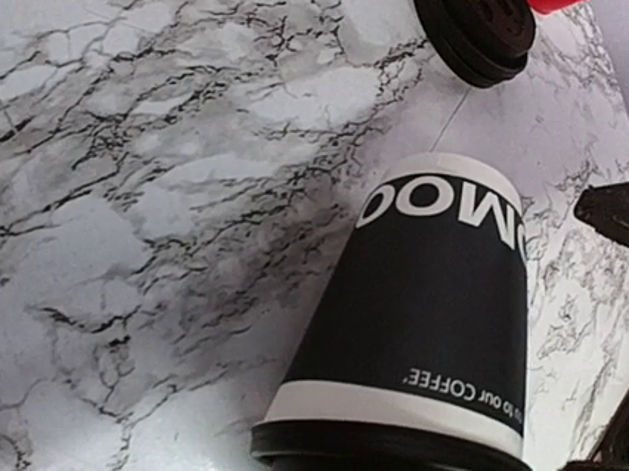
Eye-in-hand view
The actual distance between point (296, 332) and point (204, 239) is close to 50 mm.
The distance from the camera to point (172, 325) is 157 mm.
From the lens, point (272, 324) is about 180 mm away.
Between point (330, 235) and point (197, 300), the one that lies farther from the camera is point (330, 235).
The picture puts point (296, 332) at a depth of 186 mm.
